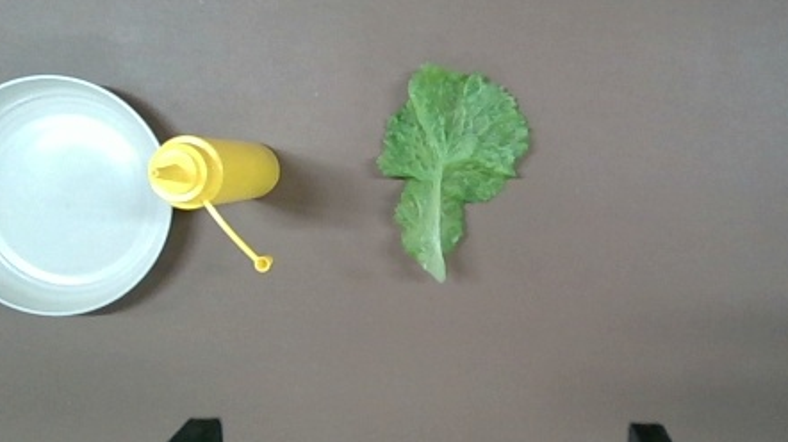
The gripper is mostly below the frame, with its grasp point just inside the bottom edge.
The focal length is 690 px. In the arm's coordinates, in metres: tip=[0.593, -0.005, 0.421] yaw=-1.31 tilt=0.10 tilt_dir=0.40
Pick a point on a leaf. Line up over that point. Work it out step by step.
Leaf: pixel (459, 136)
Where the gripper would land: (467, 248)
Offset right in the image ≈ -0.004 m
Offset up in the image ≈ 0.094 m
Image right, in the arm's axes = (cos(yaw), sin(yaw)) = (cos(-1.31), sin(-1.31)) = (0.258, -0.966)
Image up, in the arm's axes = (-sin(yaw), cos(yaw)) = (0.966, 0.258)
Move = offset right × image right + offset up × image up = -0.004 × (0.258, -0.966) + 0.094 × (0.966, 0.258) = (0.090, 0.028) m
New position = tip + move = (0.593, -0.005) + (0.090, 0.028) = (0.683, 0.023) m
Length of the move = √(0.090² + 0.028²) = 0.094 m
Lined up already (within 0.02 m)? 0.094 ≥ 0.02, so no
